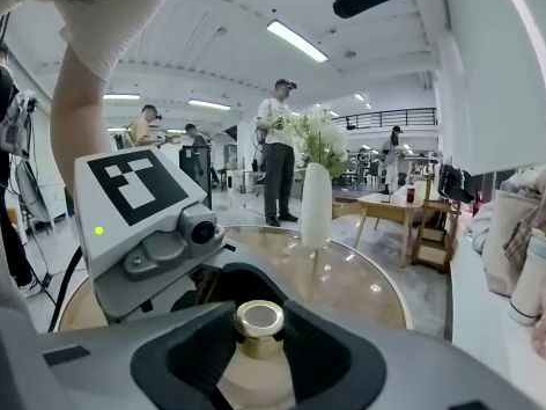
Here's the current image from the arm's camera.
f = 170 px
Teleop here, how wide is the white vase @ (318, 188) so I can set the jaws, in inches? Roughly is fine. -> Looks like 3 in.
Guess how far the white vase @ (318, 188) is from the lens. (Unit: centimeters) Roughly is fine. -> The camera is 40 cm from the white vase @ (318, 188).
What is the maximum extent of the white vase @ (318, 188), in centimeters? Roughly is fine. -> Roughly 21 cm at its longest.
